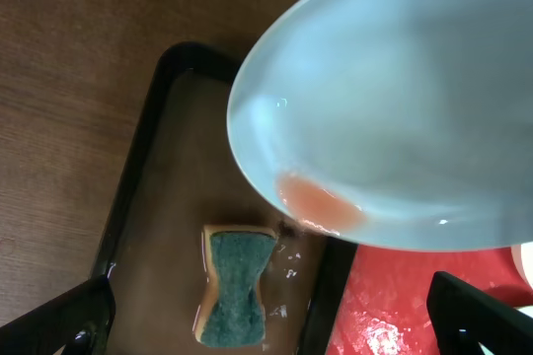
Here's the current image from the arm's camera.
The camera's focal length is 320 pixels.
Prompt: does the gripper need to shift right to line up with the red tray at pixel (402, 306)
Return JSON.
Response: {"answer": true}

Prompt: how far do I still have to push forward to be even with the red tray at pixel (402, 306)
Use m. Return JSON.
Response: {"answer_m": 0.160}

